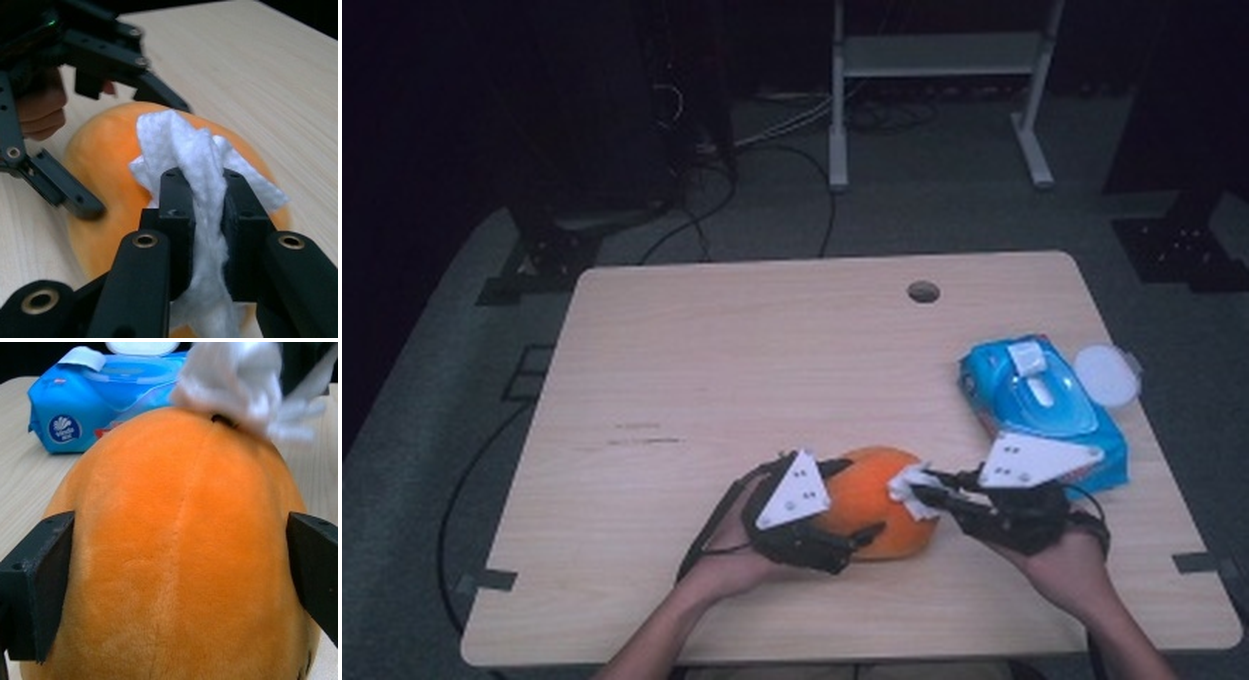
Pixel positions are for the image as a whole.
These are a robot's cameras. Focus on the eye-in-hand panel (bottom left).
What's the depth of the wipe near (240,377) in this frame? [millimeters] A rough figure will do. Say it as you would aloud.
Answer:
Ninety-five millimetres
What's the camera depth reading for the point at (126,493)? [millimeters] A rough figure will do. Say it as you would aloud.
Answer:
Seventy-nine millimetres
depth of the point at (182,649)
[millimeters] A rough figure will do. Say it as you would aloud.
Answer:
Sixty-five millimetres
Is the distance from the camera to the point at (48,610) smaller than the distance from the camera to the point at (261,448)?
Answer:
Yes
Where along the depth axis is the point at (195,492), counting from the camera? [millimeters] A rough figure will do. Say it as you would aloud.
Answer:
Seventy-nine millimetres
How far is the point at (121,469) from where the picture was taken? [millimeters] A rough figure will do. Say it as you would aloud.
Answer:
Eighty-four millimetres
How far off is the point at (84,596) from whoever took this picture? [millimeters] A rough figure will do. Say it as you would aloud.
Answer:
Seventy-two millimetres
